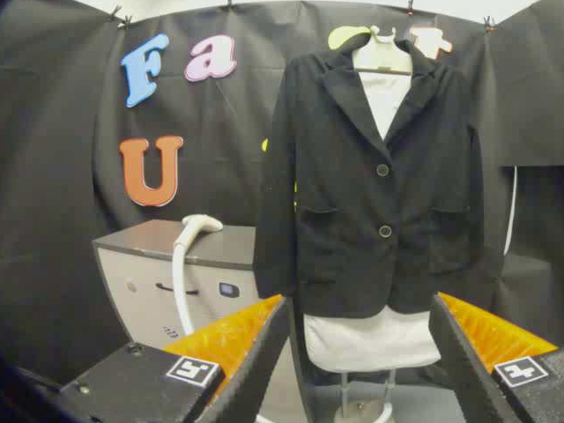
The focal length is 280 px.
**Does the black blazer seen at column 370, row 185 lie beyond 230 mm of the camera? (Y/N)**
Y.

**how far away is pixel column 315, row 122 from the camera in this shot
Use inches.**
20.8 in.

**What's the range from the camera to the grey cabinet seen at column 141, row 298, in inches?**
25.0 in.

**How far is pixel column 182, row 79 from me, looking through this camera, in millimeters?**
994 mm.

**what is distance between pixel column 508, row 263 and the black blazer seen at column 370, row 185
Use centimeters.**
87.7 cm.

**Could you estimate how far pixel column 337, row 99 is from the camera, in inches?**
20.1 in.

